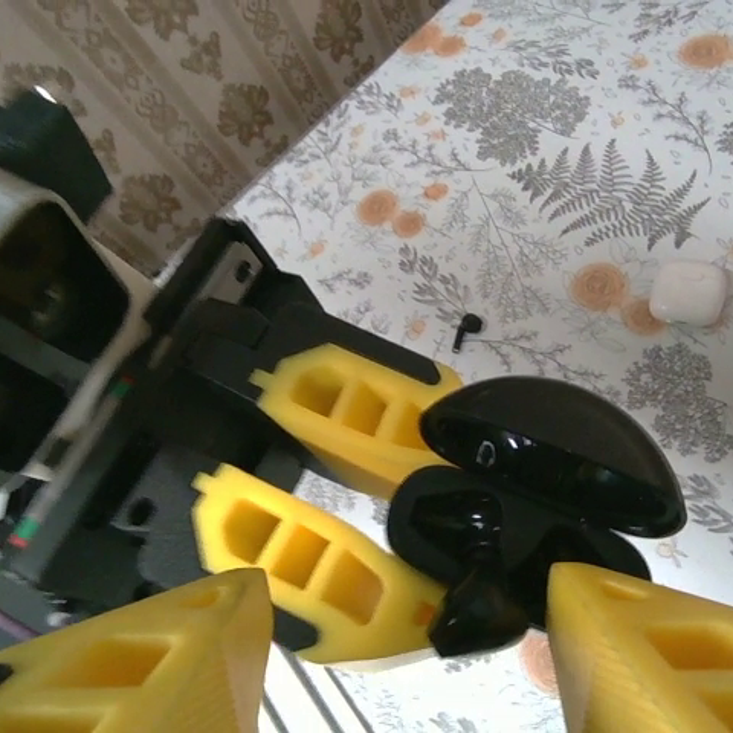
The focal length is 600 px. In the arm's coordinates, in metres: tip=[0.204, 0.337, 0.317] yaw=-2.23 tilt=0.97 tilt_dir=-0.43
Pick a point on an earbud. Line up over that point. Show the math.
Earbud: at (497, 603)
Spot straight below the gripper: (432, 602)
Error right in the image ≈ 0.013 m
Error up in the image ≈ -0.002 m
Image right, in the arm's axes = (cos(yaw), sin(yaw)) = (cos(-2.23), sin(-2.23)) = (-0.612, -0.790)
Image up, in the arm's axes = (-sin(yaw), cos(yaw)) = (0.790, -0.612)
Move = error right * image right + error up * image up = 0.013 * (-0.612, -0.790) + (-0.002) * (0.790, -0.612) = (-0.010, -0.009) m
New position = tip + move = (0.204, 0.337) + (-0.010, -0.009) = (0.194, 0.328) m
Distance to move = sqrt((-0.010)^2 + (-0.009)^2) = 0.013 m
Lined up to begin with (within 0.02 m)? 0.013 < 0.02, so yes
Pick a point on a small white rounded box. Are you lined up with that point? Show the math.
Small white rounded box: at (687, 292)
Spot straight below the gripper: (432, 602)
Error right in the image ≈ 0.108 m
Error up in the image ≈ 0.214 m
Image right, in the arm's axes = (cos(yaw), sin(yaw)) = (cos(-2.23), sin(-2.23)) = (-0.612, -0.790)
Image up, in the arm's axes = (-sin(yaw), cos(yaw)) = (0.790, -0.612)
Move = error right * image right + error up * image up = 0.108 * (-0.612, -0.790) + 0.214 * (0.790, -0.612) = (0.103, -0.216) m
New position = tip + move = (0.204, 0.337) + (0.103, -0.216) = (0.307, 0.121) m
Distance to move = sqrt(0.103^2 + (-0.216)^2) = 0.239 m
Lined up (within 0.02 m)? 0.239 >= 0.02, so no
